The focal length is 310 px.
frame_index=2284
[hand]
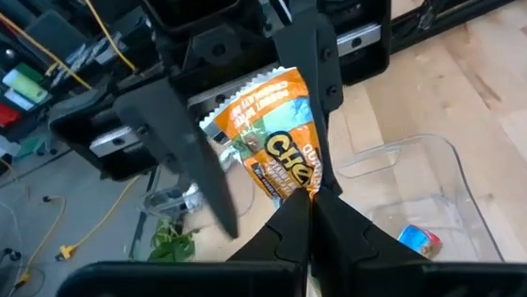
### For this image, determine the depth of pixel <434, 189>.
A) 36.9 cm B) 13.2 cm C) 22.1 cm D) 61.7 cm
A

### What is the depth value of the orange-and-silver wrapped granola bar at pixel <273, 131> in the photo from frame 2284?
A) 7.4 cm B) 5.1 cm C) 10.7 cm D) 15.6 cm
C

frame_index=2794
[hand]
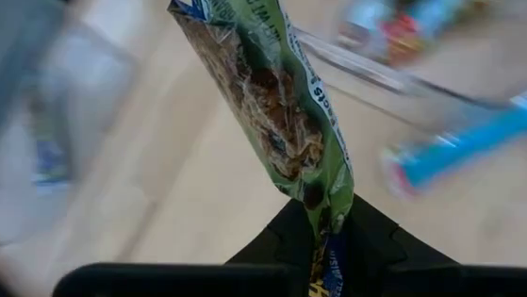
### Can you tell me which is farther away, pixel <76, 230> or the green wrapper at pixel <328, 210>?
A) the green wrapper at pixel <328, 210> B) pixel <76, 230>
B

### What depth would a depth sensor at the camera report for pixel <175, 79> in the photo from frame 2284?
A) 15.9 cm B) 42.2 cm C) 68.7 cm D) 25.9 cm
A

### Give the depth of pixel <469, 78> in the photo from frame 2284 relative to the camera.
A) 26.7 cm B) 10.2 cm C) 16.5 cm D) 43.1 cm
D

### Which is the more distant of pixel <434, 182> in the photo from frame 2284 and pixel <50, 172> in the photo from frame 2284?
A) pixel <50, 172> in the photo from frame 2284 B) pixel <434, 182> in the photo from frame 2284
A

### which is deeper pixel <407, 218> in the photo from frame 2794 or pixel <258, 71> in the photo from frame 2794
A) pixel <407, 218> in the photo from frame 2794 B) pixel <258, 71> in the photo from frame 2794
A

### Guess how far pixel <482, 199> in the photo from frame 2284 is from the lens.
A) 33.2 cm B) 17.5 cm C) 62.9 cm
A

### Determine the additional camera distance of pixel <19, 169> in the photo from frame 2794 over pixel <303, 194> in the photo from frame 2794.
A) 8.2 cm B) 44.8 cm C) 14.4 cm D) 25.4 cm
D

